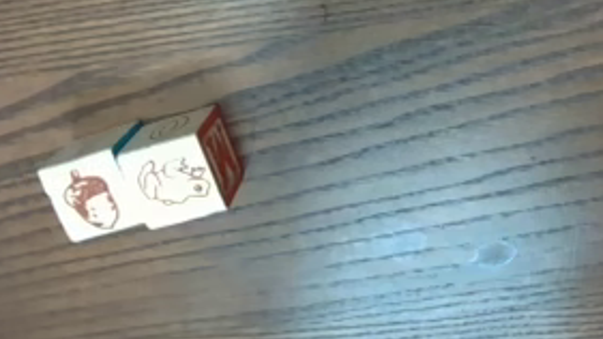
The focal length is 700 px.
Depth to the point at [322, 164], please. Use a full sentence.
The point at [322, 164] sits 26.0 cm from the camera.
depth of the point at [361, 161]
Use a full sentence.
Seen from the camera, the point at [361, 161] lies at a depth of 25.7 cm.
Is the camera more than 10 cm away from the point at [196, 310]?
yes
